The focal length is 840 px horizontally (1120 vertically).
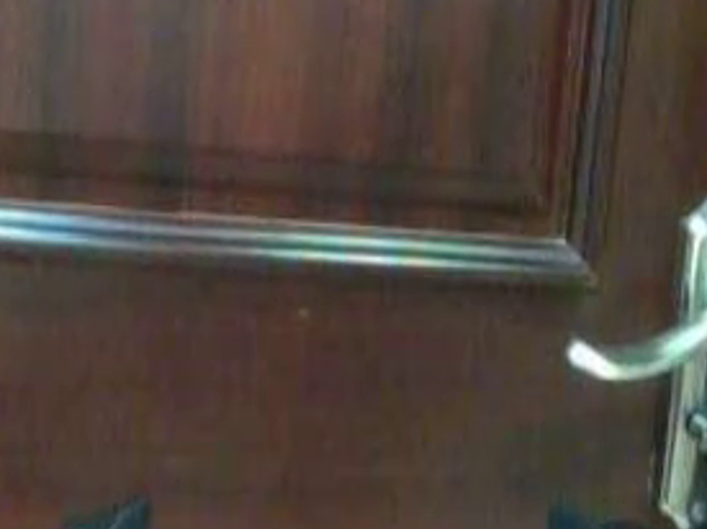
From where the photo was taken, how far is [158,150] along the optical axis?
407 millimetres

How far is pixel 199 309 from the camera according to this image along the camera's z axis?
0.42m

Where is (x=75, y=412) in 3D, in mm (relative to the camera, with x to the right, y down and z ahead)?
(-143, 56, 418)

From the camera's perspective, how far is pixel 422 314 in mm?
440

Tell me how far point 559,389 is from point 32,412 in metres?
0.28

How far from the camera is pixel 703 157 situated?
17.84 inches

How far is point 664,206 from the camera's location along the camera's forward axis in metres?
0.45

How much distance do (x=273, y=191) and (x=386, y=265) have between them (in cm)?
6.5

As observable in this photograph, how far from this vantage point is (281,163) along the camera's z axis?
1.371 feet

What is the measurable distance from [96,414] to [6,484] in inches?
2.11

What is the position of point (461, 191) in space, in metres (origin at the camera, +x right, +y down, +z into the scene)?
(0.054, -0.029, 0.435)

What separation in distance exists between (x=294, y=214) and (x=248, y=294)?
3.9 centimetres

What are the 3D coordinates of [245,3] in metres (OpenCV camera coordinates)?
(-0.054, -0.096, 0.404)

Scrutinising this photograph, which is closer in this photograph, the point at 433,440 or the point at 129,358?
the point at 129,358

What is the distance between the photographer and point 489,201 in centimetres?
43.8

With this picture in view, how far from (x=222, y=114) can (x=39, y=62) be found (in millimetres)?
89

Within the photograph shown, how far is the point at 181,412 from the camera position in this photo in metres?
0.43

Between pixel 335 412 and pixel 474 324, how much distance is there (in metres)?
0.08

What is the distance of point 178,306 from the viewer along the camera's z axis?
0.42 metres
